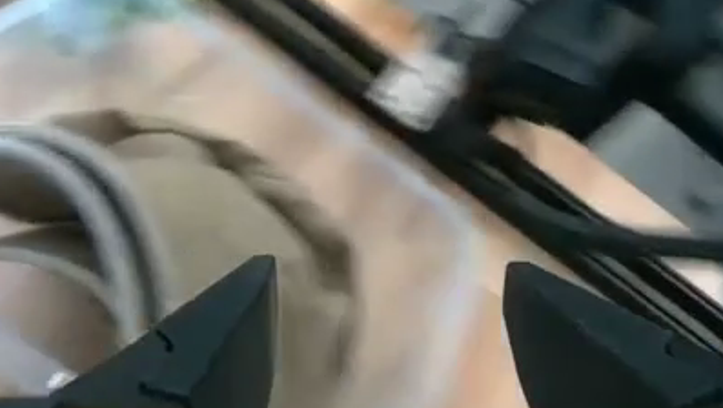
1. I need to know if the spot at pixel (436, 224) is closer than 50 inches to the camera. Yes or no?
Yes
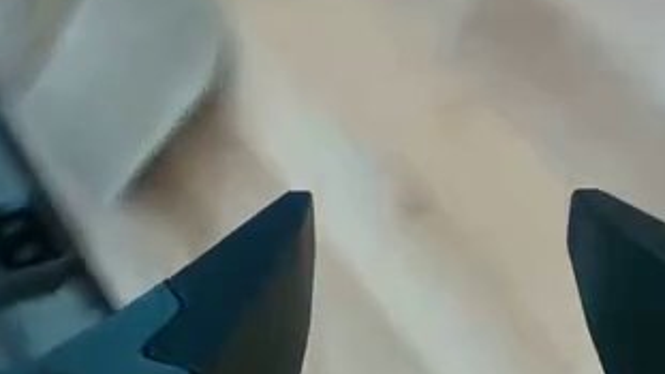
2. I need to know if the spot at pixel (35, 71) is closer than 30 inches to the camera. Yes or no?
Yes
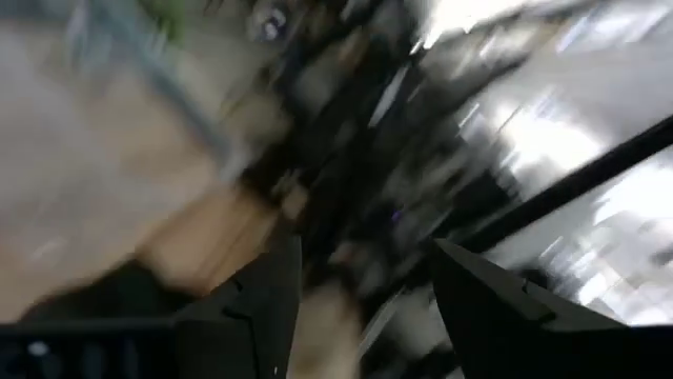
3. I need to know if the spot at pixel (251, 303) is closer than 1 inch to the camera. Yes or no?
No
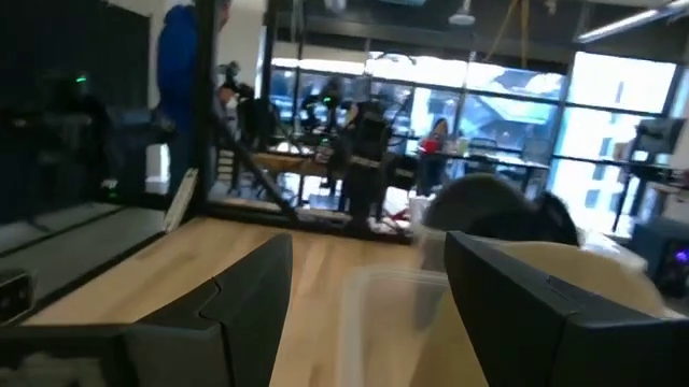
4. I need to know if the spot at pixel (332, 63) is closer than 300 inches to the camera. Yes or no?
Yes
